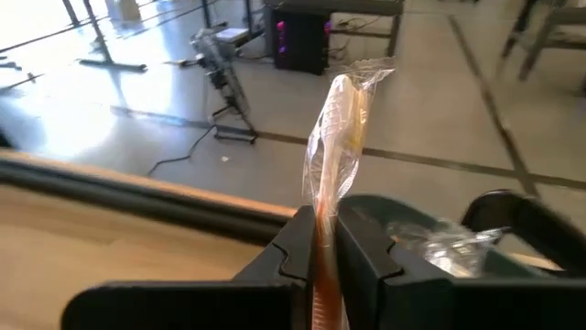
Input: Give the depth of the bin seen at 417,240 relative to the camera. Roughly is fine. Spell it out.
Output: Fourteen centimetres.
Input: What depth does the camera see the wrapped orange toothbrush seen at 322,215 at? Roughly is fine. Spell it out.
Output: Ten centimetres.
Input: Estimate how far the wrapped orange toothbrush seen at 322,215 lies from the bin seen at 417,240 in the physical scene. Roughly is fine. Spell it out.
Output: Six centimetres.
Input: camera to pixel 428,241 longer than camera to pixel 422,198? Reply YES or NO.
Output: NO.
